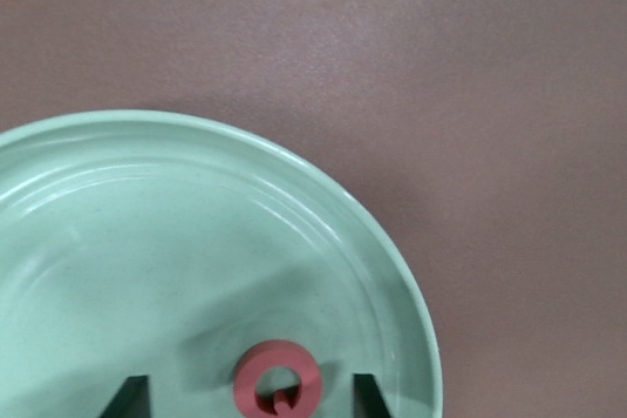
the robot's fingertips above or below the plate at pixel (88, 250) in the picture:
below
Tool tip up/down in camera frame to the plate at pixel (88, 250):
up
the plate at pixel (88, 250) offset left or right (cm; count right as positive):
-5.7
